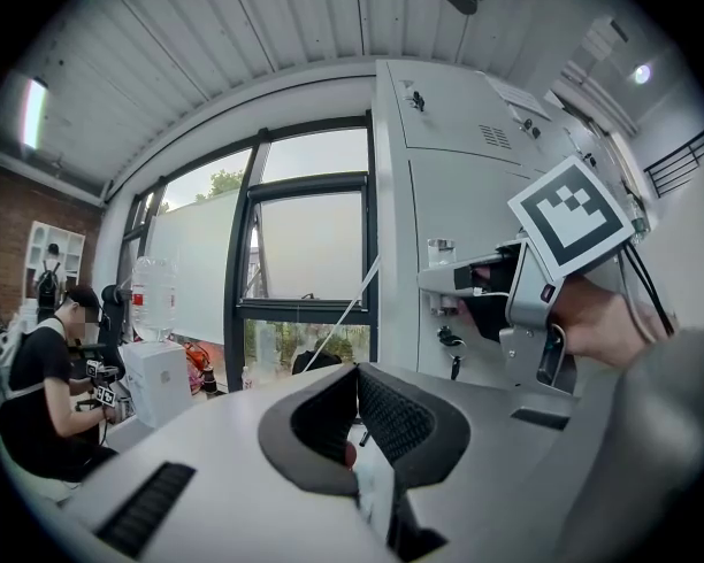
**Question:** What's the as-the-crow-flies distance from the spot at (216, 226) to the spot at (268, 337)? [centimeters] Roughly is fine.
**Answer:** Looks like 98 cm.

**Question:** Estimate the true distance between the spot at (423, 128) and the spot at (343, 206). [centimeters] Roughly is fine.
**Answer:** Straight line: 90 cm.

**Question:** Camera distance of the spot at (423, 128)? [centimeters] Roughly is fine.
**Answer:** Somewhere near 25 cm.

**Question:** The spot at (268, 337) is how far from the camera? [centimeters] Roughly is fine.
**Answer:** About 112 cm.

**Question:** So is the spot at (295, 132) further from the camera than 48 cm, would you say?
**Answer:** yep

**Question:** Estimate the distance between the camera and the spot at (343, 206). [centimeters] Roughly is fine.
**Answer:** Looks like 110 cm.

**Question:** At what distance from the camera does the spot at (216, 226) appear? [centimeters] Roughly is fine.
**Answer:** Close to 116 cm.

